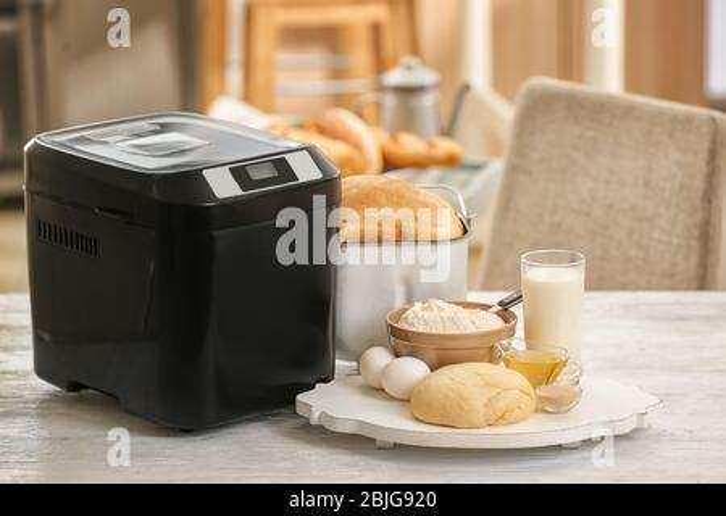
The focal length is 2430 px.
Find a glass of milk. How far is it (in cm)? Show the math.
Position in the image: (554, 302)
Edges: (549, 250), (563, 374)
Size in pixels = sqrt((563 - 549)**2 + (374 - 250)**2) = 125 px
Real size ~ 13.4 cm
Depth = focal length * real size / size in pixels = 2430 * 13.4 / 125 = 260.5 cm
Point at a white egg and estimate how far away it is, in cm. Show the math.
Position in the image: (404, 376)
Edges: (386, 391), (423, 362)
Size in pixels = sqrt((423 - 386)**2 + (391 - 362)**2) = 47 px
Real size ~ 4.8 cm
Depth = focal length * real size / size in pixels = 2430 * 4.8 / 47 = 248.2 cm
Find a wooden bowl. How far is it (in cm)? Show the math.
Position in the image: (450, 342)
Edges: (391, 342), (513, 336)
Size in pixels = sqrt((513 - 391)**2 + (342 - 336)**2) = 122 px
Real size ~ 12.7 cm
Depth = focal length * real size / size in pixels = 2430 * 12.7 / 122 = 253.0 cm
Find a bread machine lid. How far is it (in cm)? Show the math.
Position in the image: (168, 142)
Edges: (42, 139), (297, 145)
Size in pixels = sqrt((297 - 42)**2 + (145 - 139)**2) = 255 px
Real size ~ 26.7 cm
Depth = focal length * real size / size in pixels = 2430 * 26.7 / 255 = 254.4 cm
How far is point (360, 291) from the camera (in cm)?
261.4
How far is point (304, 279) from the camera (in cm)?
249.9
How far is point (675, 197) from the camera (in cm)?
342.4
